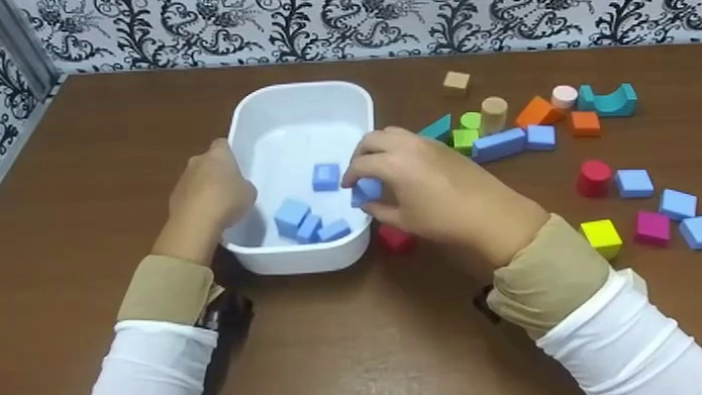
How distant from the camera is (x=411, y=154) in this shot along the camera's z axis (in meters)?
0.42

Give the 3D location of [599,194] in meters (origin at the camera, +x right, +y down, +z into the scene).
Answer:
(0.277, -0.003, 0.581)

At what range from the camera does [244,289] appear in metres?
0.54

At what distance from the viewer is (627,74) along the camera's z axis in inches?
27.96

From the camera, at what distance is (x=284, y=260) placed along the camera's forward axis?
1.698ft

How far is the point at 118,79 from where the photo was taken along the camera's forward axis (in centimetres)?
83.3

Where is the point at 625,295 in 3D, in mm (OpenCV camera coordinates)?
(193, 68, 367)

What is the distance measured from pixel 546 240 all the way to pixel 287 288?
0.883ft

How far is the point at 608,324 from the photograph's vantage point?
0.36m

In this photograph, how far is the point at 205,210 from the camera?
484 millimetres

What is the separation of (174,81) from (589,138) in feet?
2.01

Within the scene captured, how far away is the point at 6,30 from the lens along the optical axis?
77.1 cm

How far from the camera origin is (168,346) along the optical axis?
16.58 inches

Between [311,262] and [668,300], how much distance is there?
343mm

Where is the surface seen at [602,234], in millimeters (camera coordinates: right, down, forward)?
(245, 36, 510)
